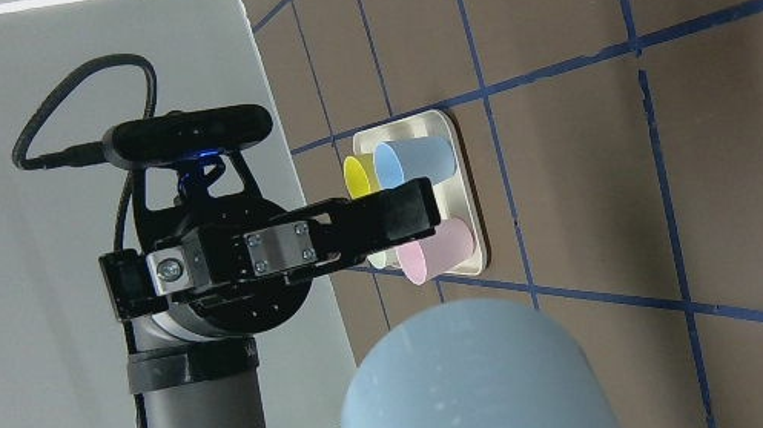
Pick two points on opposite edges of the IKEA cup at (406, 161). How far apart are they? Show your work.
Actual size ≈ 10.1 cm
Edge pixels: (374, 165), (455, 157)
Size in the image = √((455 − 374)² + (165 − 157)²) = 81 px
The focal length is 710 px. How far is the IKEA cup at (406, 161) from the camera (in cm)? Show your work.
Depth = focal length × actual size ÷ size in the image = 710 × 10.1 ÷ 81 = 88.5 cm
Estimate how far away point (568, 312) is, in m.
0.812
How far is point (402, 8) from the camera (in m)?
0.885
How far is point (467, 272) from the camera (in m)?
0.943
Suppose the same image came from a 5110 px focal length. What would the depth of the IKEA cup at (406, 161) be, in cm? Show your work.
Depth = focal length × actual size ÷ size in the image = 5110 × 10.1 ÷ 81 = 637.2 cm
